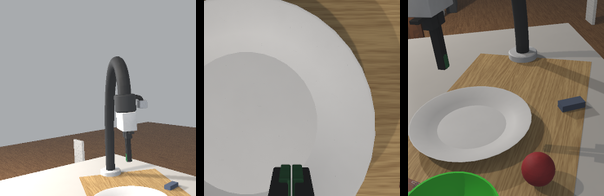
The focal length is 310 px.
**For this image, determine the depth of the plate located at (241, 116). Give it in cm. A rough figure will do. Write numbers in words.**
Thirty-two centimetres.

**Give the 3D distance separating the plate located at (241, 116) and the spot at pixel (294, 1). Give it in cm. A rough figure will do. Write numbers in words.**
Fourteen centimetres.

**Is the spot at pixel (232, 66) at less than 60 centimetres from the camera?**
Yes.

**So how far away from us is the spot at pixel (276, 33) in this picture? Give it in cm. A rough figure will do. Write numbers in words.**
Thirty-two centimetres.

